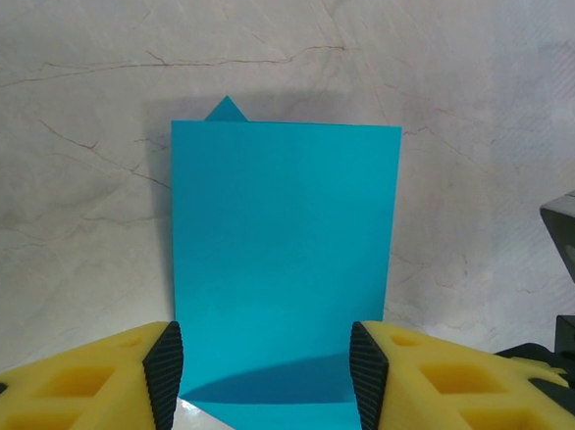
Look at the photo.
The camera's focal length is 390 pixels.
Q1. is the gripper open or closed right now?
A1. It's open.

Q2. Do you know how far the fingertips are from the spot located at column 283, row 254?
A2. Approximately 5.6 cm.

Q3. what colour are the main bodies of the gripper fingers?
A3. They're yellow with black tips.

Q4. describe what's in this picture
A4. Yellow and black gripper fingers are over a folded-looking teal sheet on a pale, marble-like surface with dark veins, with part of a grey object at the right edge.

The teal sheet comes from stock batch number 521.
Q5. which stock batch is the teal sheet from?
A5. The teal sheet is from stock batch 521.

